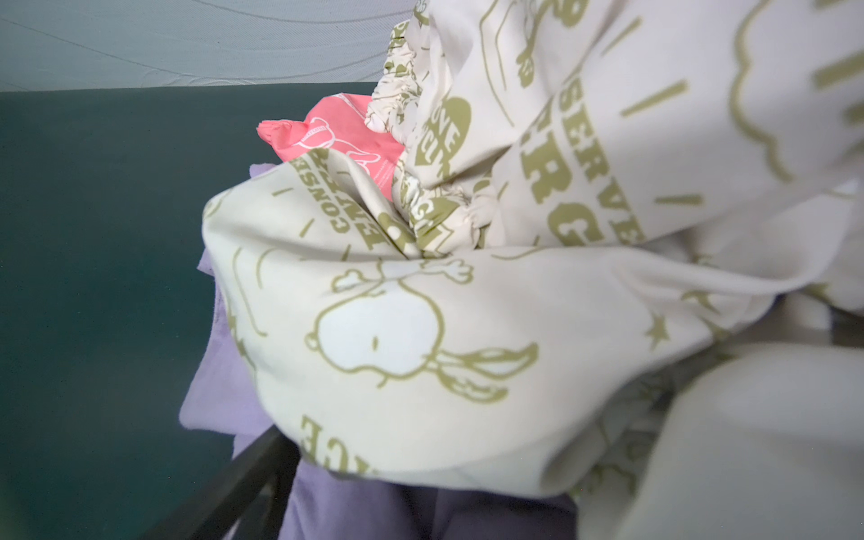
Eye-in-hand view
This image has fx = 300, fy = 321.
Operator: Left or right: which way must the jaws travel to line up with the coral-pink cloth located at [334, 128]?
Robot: left
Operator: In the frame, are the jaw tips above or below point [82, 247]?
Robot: below
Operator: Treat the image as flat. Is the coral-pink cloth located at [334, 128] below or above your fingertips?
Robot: above
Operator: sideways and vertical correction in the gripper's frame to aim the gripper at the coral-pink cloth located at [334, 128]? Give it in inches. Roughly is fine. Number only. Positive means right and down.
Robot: (-3, -3)
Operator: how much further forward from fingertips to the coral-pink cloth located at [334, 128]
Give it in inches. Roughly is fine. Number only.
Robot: 7
